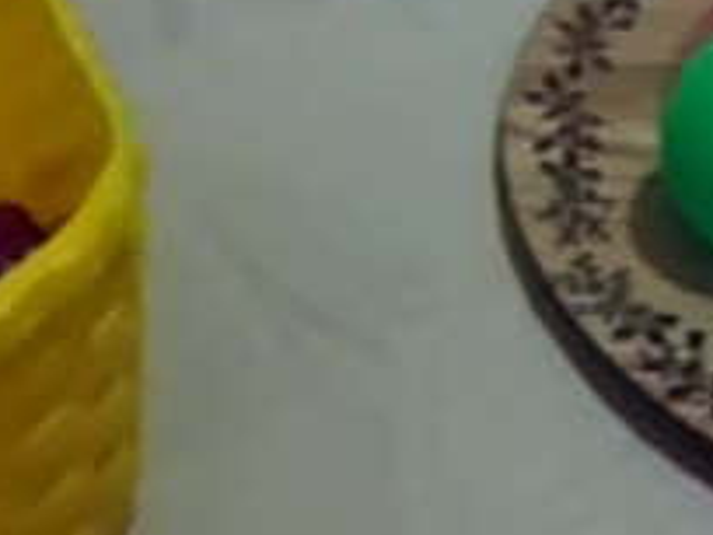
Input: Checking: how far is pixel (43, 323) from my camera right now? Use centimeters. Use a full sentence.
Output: The depth of pixel (43, 323) is 27.0 cm.
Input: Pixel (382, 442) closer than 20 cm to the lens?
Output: No
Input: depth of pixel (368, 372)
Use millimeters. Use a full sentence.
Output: From where the picture was taken, pixel (368, 372) is about 385 mm away.
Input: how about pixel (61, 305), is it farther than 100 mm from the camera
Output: Yes
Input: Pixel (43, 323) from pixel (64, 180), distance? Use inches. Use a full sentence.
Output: The segment joining pixel (43, 323) and pixel (64, 180) has a length of 5.2 in.
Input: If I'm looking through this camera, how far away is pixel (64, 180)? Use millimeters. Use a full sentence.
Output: The z-distance from the camera to pixel (64, 180) is 394 mm.
